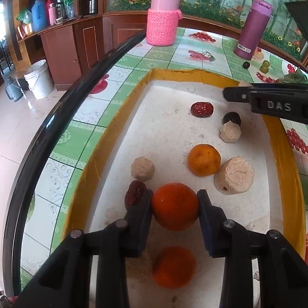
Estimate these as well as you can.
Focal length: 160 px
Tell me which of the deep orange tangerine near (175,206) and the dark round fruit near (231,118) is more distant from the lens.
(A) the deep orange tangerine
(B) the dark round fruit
B
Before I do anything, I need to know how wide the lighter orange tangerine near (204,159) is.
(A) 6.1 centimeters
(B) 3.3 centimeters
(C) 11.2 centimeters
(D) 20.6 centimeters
B
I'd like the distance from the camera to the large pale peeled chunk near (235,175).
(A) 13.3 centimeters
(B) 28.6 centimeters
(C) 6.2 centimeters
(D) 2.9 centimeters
A
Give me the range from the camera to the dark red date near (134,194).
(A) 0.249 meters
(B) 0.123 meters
B
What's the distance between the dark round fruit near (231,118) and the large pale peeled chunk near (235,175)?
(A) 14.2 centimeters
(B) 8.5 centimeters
B
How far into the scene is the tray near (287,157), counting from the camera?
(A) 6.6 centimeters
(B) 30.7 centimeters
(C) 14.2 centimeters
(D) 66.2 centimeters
C
